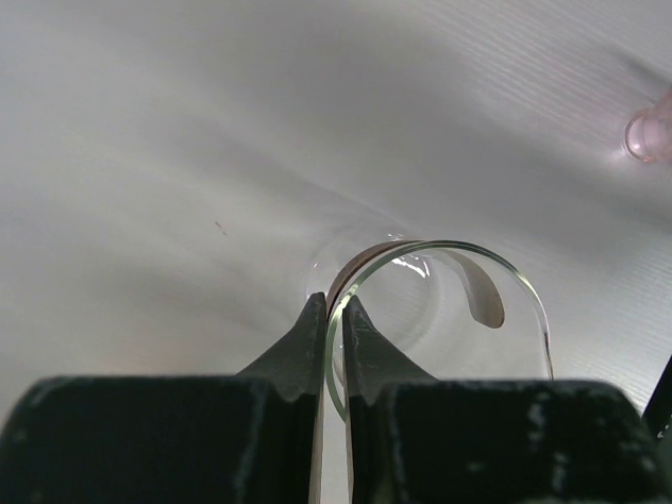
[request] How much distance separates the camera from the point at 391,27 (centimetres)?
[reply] The camera is 25.0 cm from the point at 391,27.
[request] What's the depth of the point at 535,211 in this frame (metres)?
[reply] Maybe 0.262 m.
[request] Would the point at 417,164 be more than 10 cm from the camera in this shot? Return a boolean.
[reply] true
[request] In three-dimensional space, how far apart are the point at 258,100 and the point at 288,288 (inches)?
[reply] Around 4.5 in, point to point.
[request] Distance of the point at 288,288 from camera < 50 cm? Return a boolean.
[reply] true
